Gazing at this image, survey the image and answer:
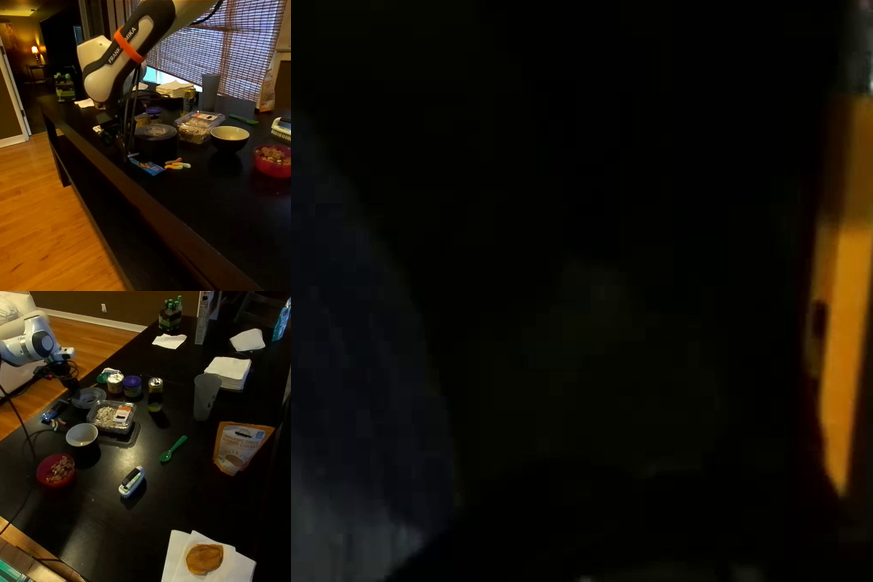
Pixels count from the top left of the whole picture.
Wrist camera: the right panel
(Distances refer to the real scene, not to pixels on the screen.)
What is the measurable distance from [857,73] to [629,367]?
5.6cm

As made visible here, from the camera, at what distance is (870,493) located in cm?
17.9

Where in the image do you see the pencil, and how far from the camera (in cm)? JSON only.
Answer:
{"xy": [851, 247], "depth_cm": 15.2}

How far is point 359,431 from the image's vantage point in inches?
5.27

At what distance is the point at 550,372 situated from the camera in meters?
0.183

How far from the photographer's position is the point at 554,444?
190 millimetres

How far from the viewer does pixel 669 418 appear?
18.2 cm

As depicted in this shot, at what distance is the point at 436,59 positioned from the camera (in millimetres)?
160

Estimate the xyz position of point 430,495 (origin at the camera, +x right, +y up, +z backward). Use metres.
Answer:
(-0.016, -0.021, -0.136)

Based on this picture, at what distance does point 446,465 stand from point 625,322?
0.049m

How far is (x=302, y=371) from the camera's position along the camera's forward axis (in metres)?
0.132

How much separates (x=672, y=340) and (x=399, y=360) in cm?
5.6

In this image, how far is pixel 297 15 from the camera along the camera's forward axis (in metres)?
0.157

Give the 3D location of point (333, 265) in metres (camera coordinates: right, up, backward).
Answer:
(-0.024, 0.002, -0.125)
